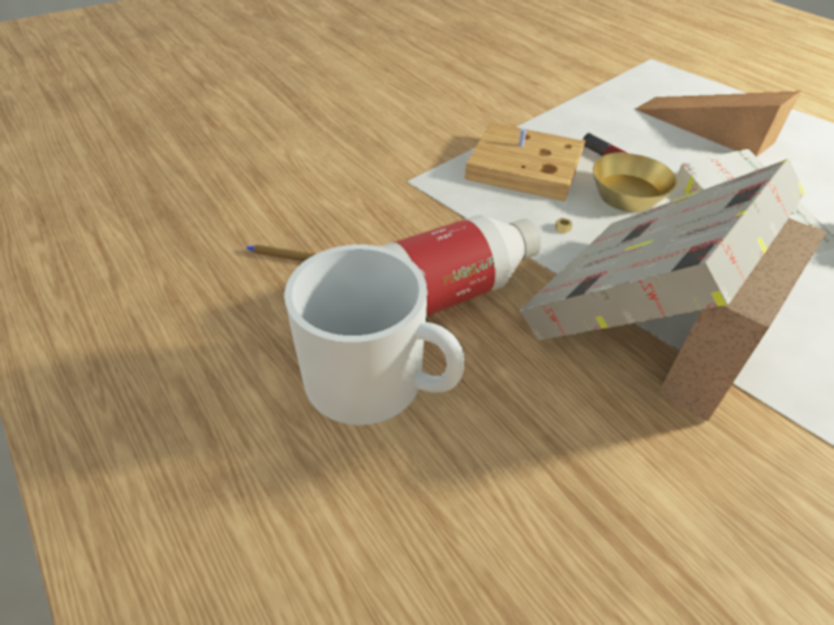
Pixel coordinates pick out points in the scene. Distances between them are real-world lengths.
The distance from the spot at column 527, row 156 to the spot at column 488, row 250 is 18.5 centimeters.
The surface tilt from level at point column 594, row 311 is 90°.
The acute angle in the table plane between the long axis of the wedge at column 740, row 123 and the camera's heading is 44°.
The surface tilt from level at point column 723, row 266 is 44°.
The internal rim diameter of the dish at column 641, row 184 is 7.1 centimeters.
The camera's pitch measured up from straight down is 44°.
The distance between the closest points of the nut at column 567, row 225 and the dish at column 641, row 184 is 4.4 centimeters.
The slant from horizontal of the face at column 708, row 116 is 90°.
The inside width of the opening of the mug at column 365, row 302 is 7.1 centimeters.
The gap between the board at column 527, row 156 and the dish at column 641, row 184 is 1.6 centimeters.
